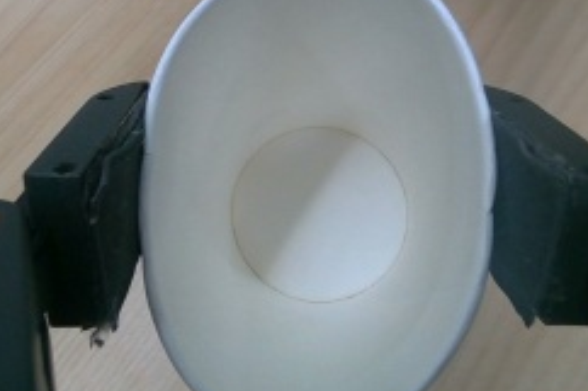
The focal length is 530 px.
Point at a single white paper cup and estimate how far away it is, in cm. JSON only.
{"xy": [317, 202], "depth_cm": 13.5}
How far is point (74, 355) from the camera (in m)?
0.19
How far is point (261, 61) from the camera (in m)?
0.12
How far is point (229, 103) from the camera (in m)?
0.12
